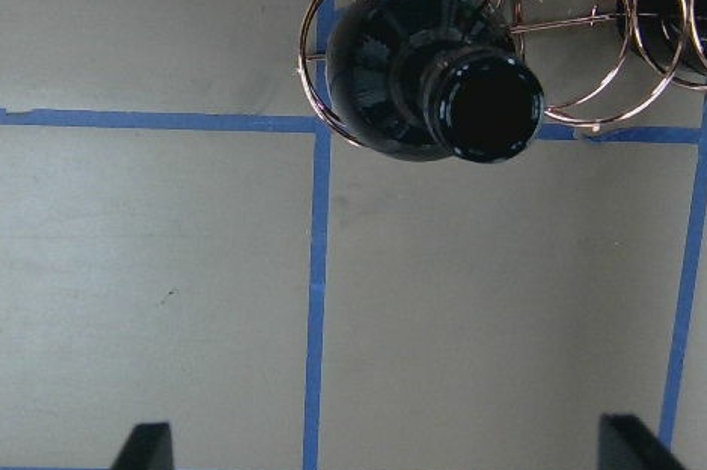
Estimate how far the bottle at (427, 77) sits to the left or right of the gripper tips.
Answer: Right: 1.5cm
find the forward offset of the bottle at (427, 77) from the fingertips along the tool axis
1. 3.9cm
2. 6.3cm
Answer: 1. 3.9cm
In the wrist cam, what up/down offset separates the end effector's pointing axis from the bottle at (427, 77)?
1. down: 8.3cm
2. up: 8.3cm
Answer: 2. up: 8.3cm
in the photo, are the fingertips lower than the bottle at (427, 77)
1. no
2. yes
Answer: 2. yes
